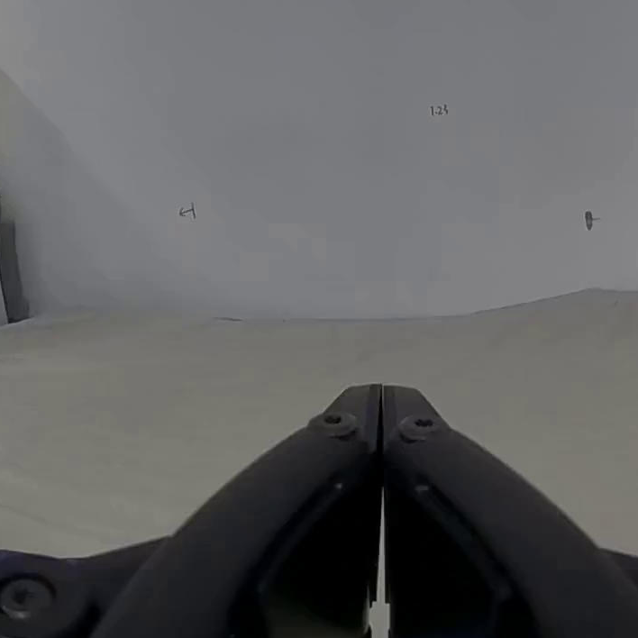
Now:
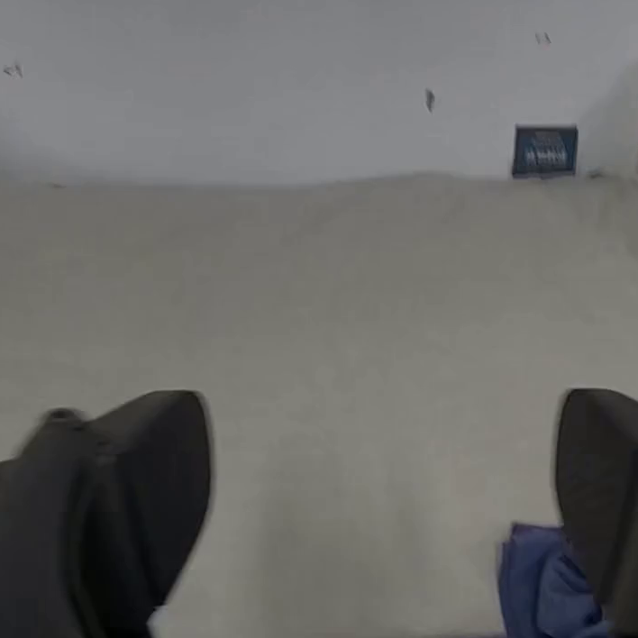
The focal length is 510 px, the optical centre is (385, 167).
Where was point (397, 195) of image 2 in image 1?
[568, 313]
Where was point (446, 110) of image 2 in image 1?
[603, 230]
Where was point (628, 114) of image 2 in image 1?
out of view
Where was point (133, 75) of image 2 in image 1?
[306, 216]
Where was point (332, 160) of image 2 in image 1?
[499, 287]
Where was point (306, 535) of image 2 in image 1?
hidden
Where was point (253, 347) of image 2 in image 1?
hidden
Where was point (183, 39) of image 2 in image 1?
[352, 181]
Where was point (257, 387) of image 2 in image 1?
hidden
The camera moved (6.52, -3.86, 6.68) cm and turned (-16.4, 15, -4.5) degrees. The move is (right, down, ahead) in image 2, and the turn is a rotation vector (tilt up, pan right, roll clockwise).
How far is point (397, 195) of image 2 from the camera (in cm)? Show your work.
Same point in image 1: (568, 313)
Lens distortion: too large to triangulate
Depth ≈ 104.3 cm
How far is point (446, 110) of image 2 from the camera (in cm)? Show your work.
Same point in image 1: (603, 230)
Lens distortion: too large to triangulate
Depth ≈ 118.0 cm
